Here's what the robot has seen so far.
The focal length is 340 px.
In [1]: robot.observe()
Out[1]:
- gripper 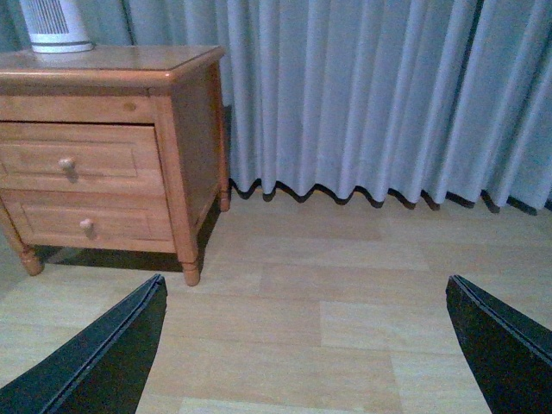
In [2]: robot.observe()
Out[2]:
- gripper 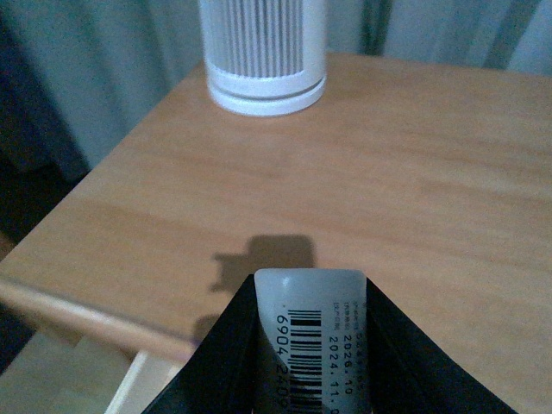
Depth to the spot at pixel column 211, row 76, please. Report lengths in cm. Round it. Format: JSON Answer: {"value_cm": 32}
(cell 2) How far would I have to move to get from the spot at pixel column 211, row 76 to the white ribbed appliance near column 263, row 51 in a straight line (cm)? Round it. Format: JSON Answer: {"value_cm": 6}
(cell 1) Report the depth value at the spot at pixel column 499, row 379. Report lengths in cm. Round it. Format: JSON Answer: {"value_cm": 8}
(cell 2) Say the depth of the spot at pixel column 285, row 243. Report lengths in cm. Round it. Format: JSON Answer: {"value_cm": 23}
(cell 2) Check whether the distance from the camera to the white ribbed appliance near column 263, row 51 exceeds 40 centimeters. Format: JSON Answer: {"value": false}
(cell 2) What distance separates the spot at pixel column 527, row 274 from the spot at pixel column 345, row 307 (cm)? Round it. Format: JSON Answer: {"value_cm": 19}
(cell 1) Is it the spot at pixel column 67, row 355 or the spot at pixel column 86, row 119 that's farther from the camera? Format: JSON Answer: {"value": "spot at pixel column 86, row 119"}
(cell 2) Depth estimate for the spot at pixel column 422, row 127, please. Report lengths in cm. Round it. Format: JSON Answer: {"value_cm": 31}
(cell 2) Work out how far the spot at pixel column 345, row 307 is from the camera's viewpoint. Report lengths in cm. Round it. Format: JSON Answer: {"value_cm": 8}
